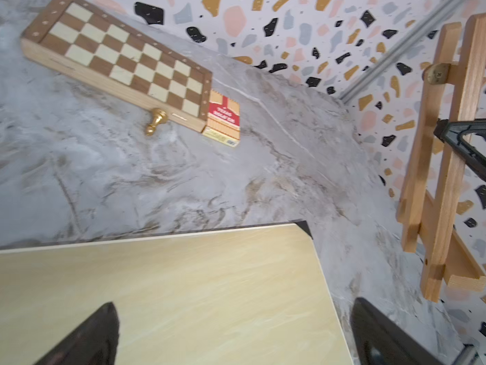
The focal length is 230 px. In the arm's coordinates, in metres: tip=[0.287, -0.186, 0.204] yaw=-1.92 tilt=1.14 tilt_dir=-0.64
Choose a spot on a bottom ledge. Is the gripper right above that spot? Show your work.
Bottom ledge: pixel (461, 273)
Spot straight below the gripper: (136, 332)
Offset right in the picture ≈ 0.277 m
Offset up in the picture ≈ 0.047 m
Picture right, in the arm's axes = (cos(yaw), sin(yaw)) = (cos(-1.92), sin(-1.92)) = (-0.342, -0.940)
Picture up, in the arm's axes = (-sin(yaw), cos(yaw)) = (0.940, -0.342)
Move = offset right × picture right + offset up × picture up = 0.277 × (-0.342, -0.940) + 0.047 × (0.940, -0.342) = (-0.051, -0.276) m
Goal = tip + move = (0.287, -0.186) + (-0.051, -0.276) = (0.236, -0.462) m
Length of the move = √((-0.051)² + (-0.276)²) = 0.281 m
Lined up (within 0.02 m)? 0.281 ≥ 0.02, so no
